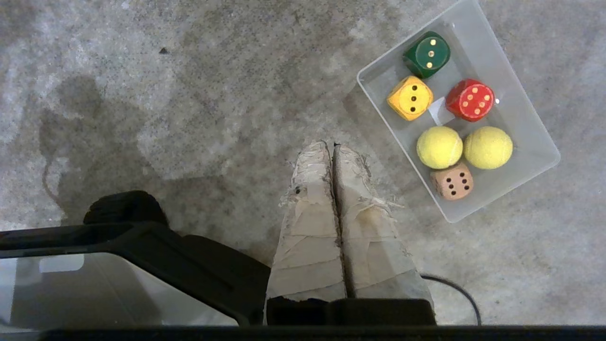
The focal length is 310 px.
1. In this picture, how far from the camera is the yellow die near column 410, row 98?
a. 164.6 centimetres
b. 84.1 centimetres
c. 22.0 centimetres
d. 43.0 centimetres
d
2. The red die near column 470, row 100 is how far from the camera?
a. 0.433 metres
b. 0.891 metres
a
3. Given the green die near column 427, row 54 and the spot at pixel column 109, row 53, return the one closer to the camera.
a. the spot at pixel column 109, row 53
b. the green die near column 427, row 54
b
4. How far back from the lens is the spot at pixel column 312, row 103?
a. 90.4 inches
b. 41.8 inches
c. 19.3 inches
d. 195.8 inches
c
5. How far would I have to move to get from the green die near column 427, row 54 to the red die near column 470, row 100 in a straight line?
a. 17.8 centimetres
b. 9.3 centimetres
b
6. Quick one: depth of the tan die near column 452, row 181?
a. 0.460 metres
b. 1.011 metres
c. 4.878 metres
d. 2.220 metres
a
